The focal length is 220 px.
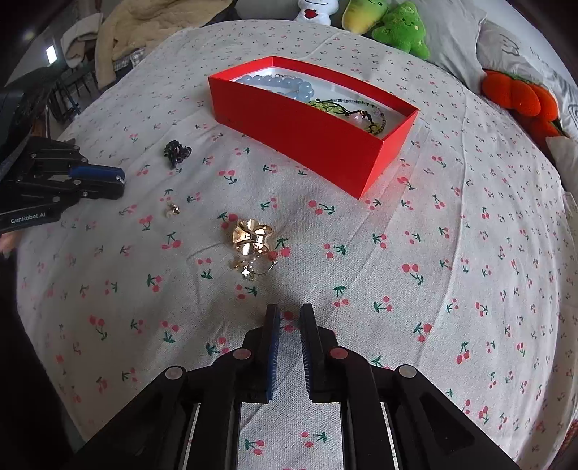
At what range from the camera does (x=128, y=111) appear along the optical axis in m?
0.212

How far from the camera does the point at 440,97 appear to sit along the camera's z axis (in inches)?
9.64

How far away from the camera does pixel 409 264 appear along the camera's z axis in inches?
5.47

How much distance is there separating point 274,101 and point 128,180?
0.149 metres

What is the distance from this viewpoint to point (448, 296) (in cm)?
13.1

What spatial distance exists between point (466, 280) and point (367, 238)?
9.5 centimetres

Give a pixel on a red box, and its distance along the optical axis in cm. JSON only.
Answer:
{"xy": [307, 134], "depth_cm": 14.4}

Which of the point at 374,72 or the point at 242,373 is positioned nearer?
the point at 242,373

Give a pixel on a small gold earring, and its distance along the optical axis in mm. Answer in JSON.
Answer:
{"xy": [172, 209], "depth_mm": 151}

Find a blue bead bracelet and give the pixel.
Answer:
(289, 85)

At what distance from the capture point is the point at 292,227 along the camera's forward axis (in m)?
0.148

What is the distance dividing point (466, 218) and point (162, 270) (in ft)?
0.842

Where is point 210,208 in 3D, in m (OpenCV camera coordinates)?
(-0.058, -0.034, 0.153)

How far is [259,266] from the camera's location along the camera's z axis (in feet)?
0.445

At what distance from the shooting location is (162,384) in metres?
0.054

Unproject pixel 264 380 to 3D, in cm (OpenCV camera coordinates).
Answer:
(-0.9, 4.2, 6.6)

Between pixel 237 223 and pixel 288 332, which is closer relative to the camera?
pixel 288 332

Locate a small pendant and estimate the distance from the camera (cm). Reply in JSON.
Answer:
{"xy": [247, 272], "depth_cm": 13.3}

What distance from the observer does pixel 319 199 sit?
15.7 centimetres

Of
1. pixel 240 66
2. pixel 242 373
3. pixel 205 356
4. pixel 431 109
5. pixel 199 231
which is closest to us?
pixel 242 373

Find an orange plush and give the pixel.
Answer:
(520, 98)
